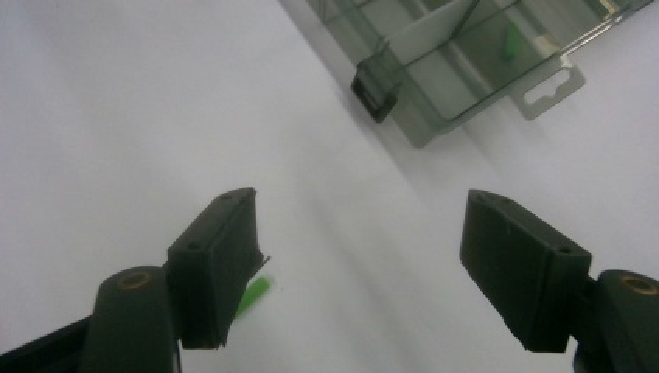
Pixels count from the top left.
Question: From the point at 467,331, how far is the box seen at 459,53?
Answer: ~15.8 cm

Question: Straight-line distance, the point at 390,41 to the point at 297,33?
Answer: ~6.7 cm

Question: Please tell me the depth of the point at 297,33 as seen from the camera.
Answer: ~19.9 cm

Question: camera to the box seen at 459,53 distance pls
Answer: ~20.3 cm

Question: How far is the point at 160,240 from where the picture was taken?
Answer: ~16.7 cm

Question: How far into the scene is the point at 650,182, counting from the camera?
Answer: ~19.7 cm

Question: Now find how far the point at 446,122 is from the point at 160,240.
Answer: ~14.7 cm

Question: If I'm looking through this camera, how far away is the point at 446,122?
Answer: ~14.8 cm

